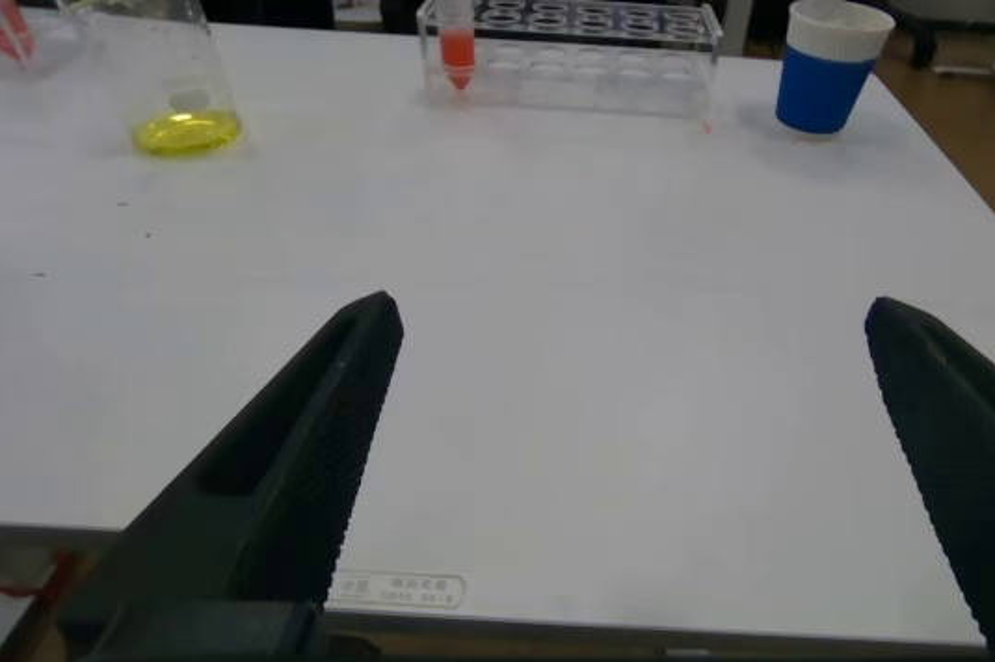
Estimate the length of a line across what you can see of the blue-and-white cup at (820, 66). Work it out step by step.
Physical size ≈ 6.4 cm
Endpoints: (784, 62), (869, 72)
Size in pixels = √((869 - 784)² + (72 - 62)²) = 86 px
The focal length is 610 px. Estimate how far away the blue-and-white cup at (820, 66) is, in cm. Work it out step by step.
Depth = focal length · physical size / size in pixels = 610 · 6.4 / 86 = 45.4 cm
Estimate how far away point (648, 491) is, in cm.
25.5
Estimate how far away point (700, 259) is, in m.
0.375
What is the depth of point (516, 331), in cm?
32.1
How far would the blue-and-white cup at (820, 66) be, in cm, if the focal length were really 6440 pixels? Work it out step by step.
Depth = focal length · physical size / size in pixels = 6440 · 6.4 / 86 = 479.3 cm
